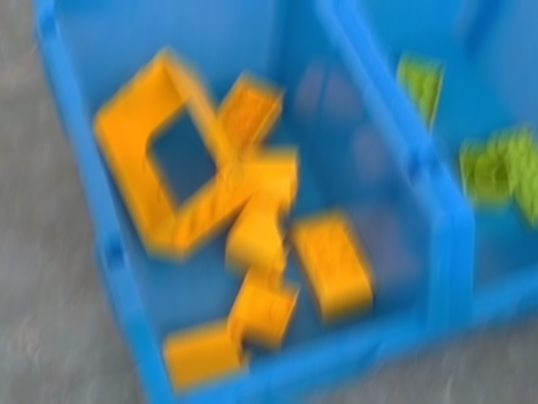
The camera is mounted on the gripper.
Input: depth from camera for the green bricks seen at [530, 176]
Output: 43.4 cm
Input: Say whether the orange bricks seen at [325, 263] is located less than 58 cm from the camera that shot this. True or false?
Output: true
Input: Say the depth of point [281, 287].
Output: 37.7 cm
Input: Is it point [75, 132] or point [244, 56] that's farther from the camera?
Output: point [244, 56]
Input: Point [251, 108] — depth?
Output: 43.7 cm
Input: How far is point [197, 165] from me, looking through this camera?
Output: 43.3 cm
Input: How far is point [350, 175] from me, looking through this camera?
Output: 37.5 cm
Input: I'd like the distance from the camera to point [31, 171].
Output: 42.5 cm
